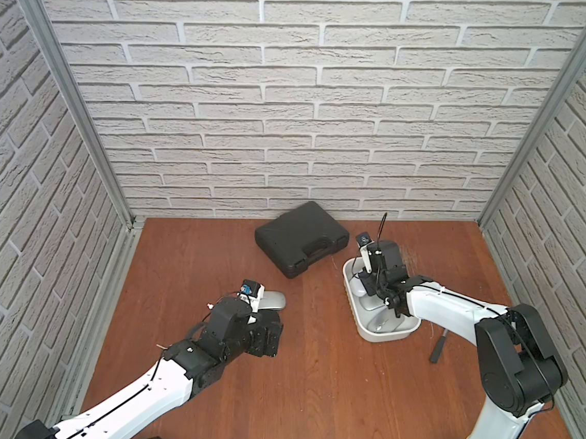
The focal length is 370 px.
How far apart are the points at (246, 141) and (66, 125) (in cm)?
45.2
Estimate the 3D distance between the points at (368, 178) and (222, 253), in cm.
50.5
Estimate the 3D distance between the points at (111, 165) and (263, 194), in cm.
45.7
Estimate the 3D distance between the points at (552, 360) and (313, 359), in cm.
52.6
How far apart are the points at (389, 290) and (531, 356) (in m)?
0.27
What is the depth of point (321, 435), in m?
0.82
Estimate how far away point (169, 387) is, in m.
0.53
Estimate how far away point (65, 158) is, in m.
0.92
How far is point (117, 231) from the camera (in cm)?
121.8
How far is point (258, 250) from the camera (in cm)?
114.7
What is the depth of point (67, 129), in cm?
92.9
